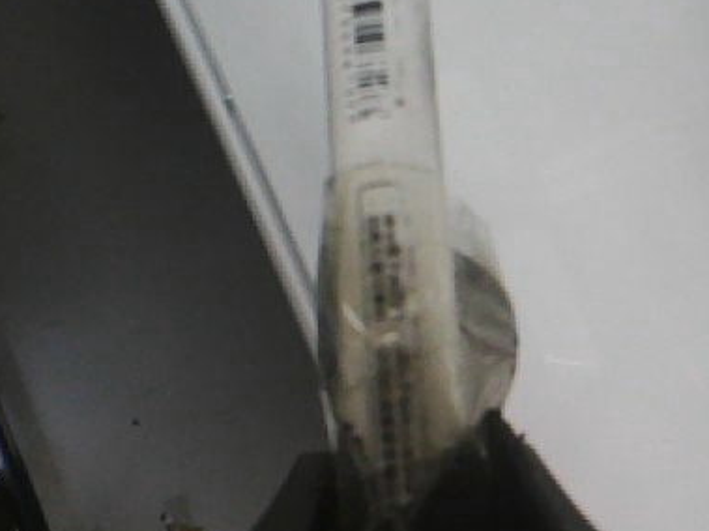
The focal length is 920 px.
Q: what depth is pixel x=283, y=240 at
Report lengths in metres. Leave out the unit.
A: 0.438
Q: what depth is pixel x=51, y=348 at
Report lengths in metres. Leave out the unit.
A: 1.065
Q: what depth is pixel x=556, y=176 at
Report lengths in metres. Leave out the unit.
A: 0.343
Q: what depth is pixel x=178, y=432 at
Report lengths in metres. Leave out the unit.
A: 1.084
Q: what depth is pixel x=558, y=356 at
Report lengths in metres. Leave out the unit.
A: 0.357
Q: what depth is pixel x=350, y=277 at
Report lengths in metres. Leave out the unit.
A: 0.121
